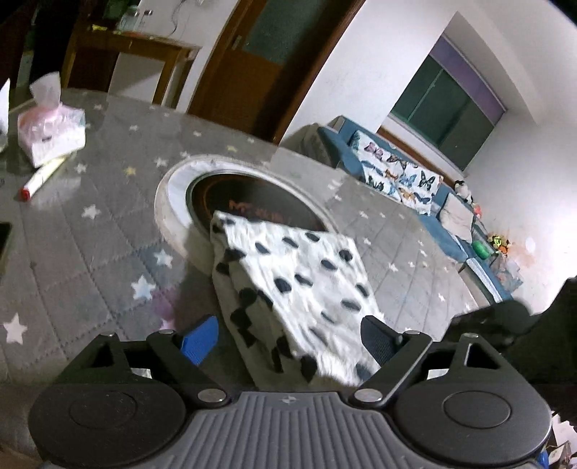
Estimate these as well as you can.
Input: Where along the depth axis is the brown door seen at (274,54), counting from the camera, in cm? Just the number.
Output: 187
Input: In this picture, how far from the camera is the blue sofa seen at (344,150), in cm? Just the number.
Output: 168
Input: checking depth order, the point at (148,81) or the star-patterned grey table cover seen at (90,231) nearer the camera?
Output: star-patterned grey table cover seen at (90,231)
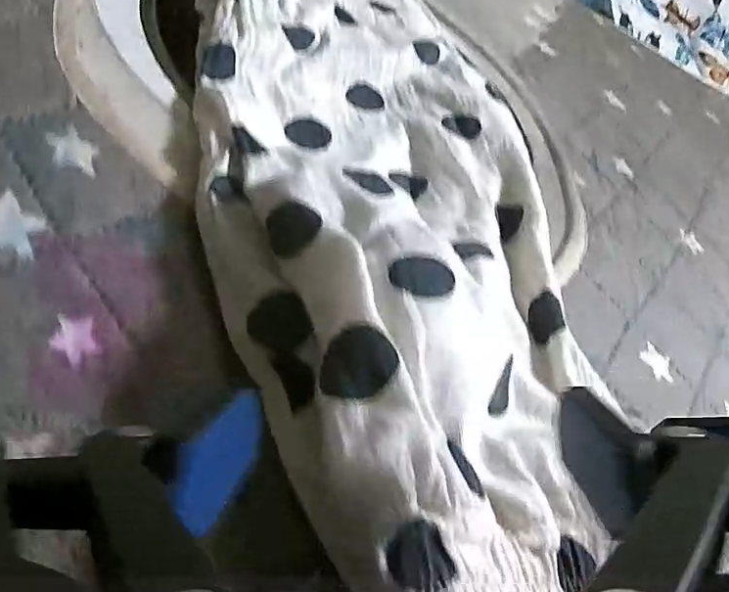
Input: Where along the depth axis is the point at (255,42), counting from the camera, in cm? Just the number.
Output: 33
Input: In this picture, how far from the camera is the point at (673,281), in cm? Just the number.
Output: 42
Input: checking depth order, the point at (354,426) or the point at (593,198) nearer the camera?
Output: point at (354,426)
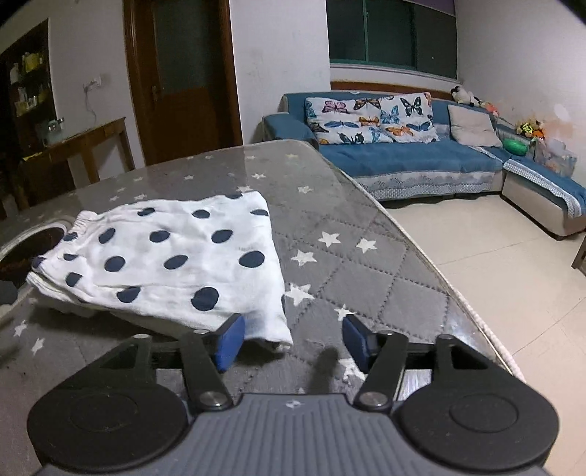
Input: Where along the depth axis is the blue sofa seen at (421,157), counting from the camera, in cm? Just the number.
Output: 159
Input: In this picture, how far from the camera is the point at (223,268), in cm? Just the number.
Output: 20
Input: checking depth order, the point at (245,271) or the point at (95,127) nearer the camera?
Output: point at (245,271)
